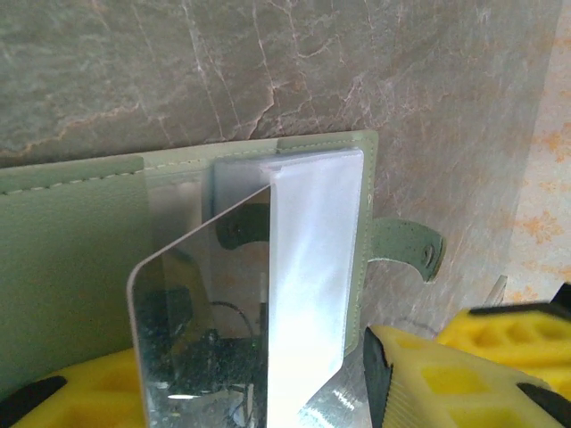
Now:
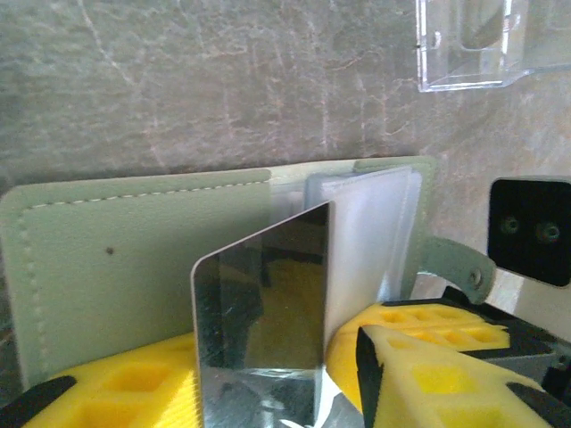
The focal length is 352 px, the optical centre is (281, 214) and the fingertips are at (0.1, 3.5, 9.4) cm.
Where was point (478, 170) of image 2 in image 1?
[433, 101]
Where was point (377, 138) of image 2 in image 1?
[289, 64]
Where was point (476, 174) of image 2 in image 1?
[431, 106]
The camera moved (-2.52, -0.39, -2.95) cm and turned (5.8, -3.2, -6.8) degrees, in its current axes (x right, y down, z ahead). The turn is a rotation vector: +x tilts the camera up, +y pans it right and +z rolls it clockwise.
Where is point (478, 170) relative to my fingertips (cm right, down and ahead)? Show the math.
In image 1: (433, 101)
Lens distortion: small
Corrected for the turn = (433, 101) rotated by (-5.8, 3.2, 6.8) degrees = (463, 156)
Shift in x = 463 - 478 = -15 px
Pixels from centre = 463 - 281 = 182 px
Depth = (focal length * move right - pixels from centre * move ahead) / shift = (352 * (-2.52) - 182 * (-2.95)) / (-15) = (-887.04 - (-536.9)) / (-15) = -350.14 / (-15) = 23.3 cm
Right of the camera ≈ 13.2 cm
Down from the camera ≈ -3.0 cm
From the fingertips = (right, down, depth) - fingertips = (13.2, -3.0, 23.3) - (0.1, 3.5, 9.4) = (13.1, -6.5, 13.9) cm
Between the fingers? no
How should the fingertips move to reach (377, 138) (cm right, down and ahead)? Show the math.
In image 1: (289, 64)
Lens distortion: small
Corrected for the turn = (289, 64) rotated by (-5.8, 3.2, 6.8) degrees = (323, 107)
Shift in x = 323 - 377 = -54 px
Pixels from centre = 323 - 281 = 42 px
Depth = (focal length * move right - pixels from centre * move ahead) / shift = (352 * (-2.52) - 42 * (-2.95)) / (-54) = (-887.04 - (-123.9)) / (-54) = -763.14 / (-54) = 14.1 cm
Right of the camera = (x - centre x) * depth / focal length = (377 - 281) * 14.1 / 352 = 3.8 cm
Down from the camera = (y - centre y) * depth / focal length = (138 - 214) * 14.1 / 352 = -3.0 cm
From the fingertips = (right, down, depth) - fingertips = (3.8, -3.0, 14.1) - (0.1, 3.5, 9.4) = (3.7, -6.5, 4.7) cm
Between the fingers? no
